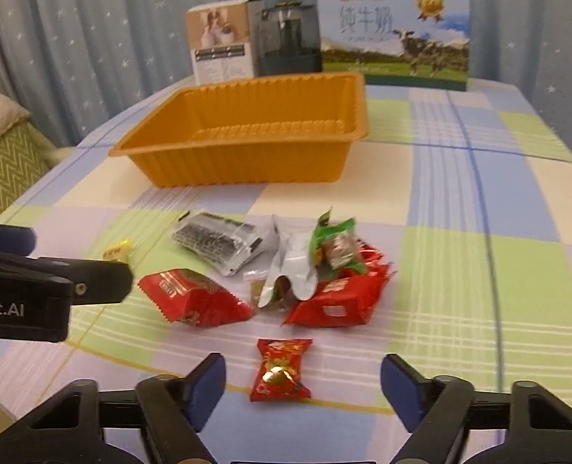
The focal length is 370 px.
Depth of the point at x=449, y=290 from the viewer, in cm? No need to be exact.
Looks like 24 cm.
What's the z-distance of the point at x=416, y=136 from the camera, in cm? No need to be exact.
Approximately 45 cm.
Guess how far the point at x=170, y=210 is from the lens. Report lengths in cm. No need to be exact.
Approximately 37 cm.
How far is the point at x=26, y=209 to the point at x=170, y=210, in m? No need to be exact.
Roughly 0.26 m.
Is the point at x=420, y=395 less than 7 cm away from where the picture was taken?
nope
